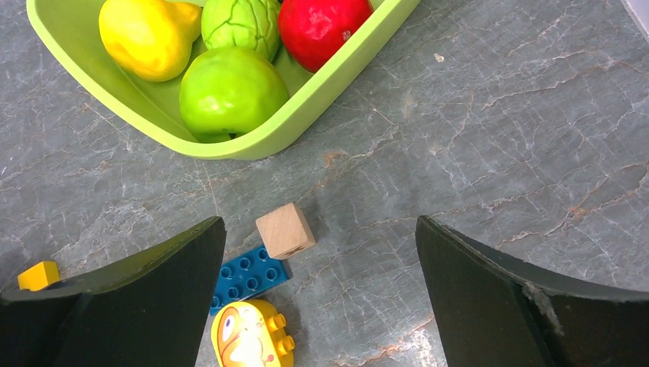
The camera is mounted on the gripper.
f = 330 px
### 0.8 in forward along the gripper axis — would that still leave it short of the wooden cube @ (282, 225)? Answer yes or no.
Yes

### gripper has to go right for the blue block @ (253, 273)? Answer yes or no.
No

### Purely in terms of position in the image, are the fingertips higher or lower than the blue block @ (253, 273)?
Higher

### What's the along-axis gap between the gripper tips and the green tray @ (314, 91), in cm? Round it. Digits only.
9

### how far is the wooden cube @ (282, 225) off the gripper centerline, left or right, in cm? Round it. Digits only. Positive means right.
-3

